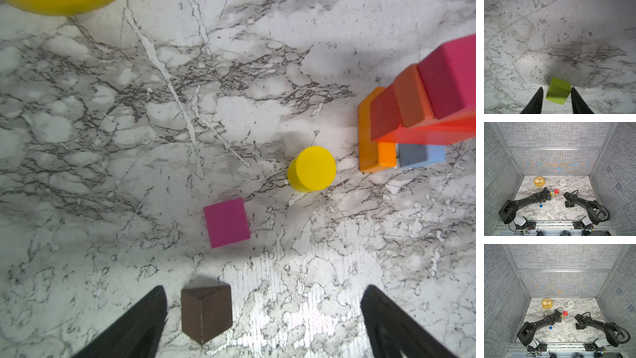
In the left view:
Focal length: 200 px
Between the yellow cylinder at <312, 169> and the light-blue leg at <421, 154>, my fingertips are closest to the yellow cylinder.
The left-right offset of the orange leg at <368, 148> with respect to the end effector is three inches to the right.
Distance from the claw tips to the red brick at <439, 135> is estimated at six inches.
